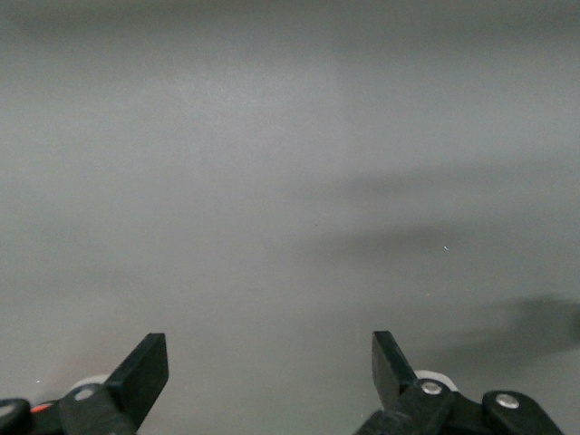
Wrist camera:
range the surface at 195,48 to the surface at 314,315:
42 centimetres
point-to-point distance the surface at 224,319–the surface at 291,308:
11 centimetres
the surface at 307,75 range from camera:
46 centimetres
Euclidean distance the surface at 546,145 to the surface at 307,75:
33 centimetres
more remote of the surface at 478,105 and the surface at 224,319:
the surface at 224,319
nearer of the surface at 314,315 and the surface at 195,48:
the surface at 195,48
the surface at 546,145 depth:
47 centimetres
